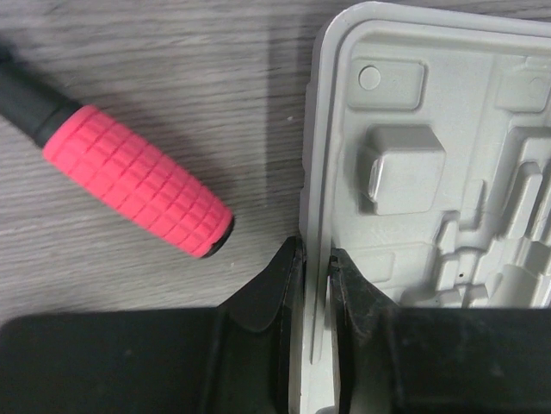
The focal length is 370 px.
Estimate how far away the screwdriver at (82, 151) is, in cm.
10.3
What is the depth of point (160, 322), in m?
0.034
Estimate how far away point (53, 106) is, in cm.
9.6
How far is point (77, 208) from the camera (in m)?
0.122
